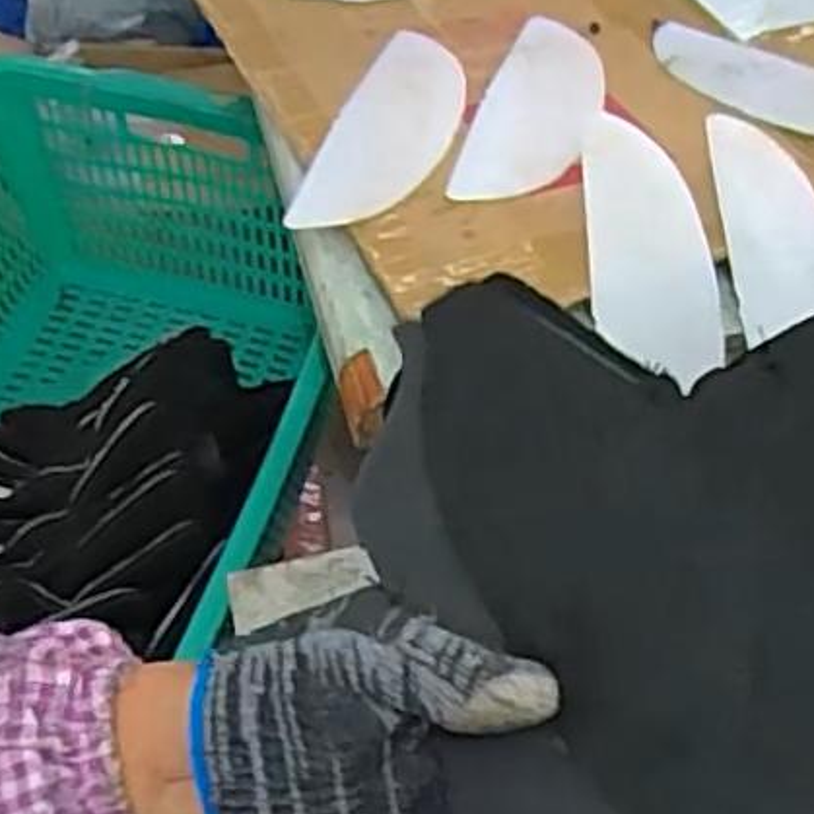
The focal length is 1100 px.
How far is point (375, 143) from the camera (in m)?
0.672
